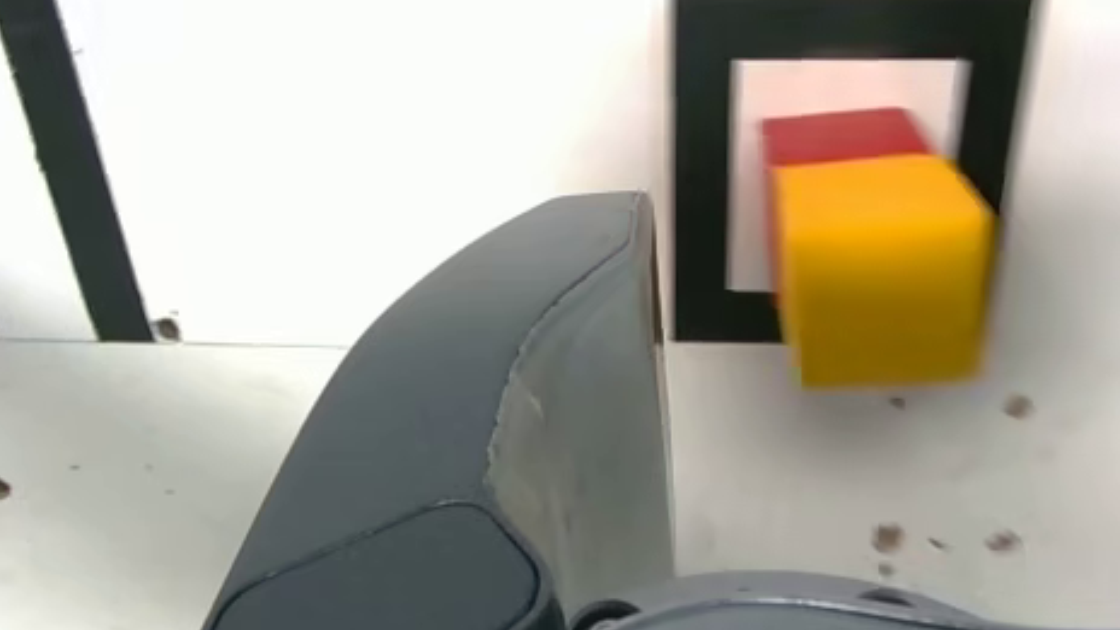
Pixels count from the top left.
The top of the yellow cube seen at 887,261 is 8.1 centimetres above the work surface.
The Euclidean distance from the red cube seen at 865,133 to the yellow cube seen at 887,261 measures 6.3 centimetres.
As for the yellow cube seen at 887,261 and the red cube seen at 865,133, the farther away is the red cube.
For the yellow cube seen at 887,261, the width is 4.3 centimetres.
